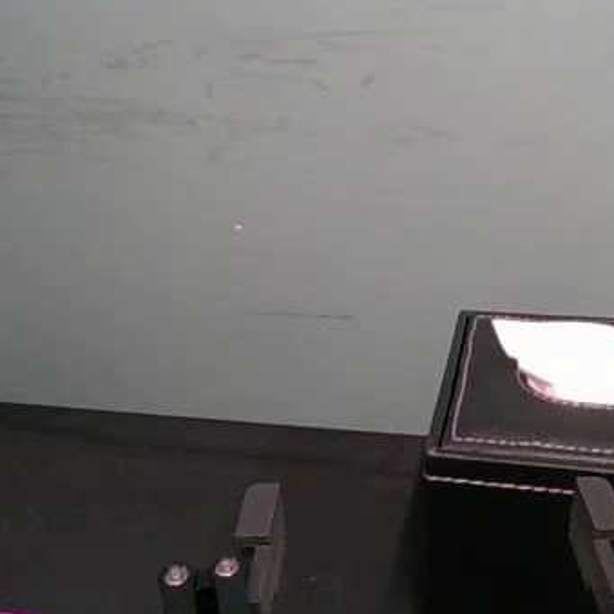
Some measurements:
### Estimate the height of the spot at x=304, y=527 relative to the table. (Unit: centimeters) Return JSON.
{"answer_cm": 0}

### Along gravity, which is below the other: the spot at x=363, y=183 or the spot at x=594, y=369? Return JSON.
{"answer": "spot at x=363, y=183"}

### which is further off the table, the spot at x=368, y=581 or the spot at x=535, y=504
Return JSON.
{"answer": "spot at x=535, y=504"}

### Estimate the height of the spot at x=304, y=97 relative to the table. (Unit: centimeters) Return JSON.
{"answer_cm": 16}

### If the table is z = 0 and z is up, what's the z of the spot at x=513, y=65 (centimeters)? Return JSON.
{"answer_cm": 19}

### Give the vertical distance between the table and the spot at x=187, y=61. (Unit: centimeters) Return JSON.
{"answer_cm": 19}

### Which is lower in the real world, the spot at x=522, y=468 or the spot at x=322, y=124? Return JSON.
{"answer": "spot at x=522, y=468"}

